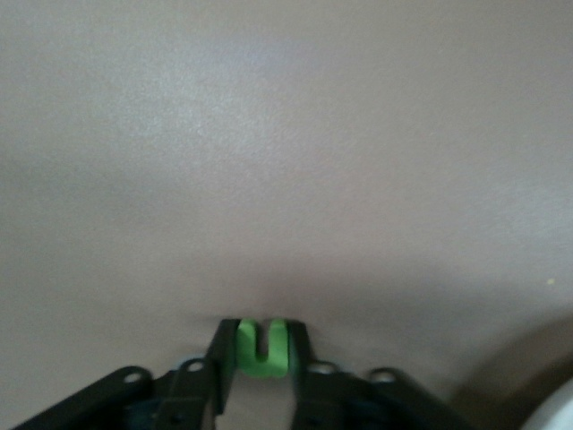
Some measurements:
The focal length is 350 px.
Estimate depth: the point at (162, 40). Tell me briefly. Looks like 6.3 inches.
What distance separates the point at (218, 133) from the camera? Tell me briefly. The point at (218, 133) sits about 6.3 inches away.
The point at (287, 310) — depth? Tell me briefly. It's about 6.2 inches away.
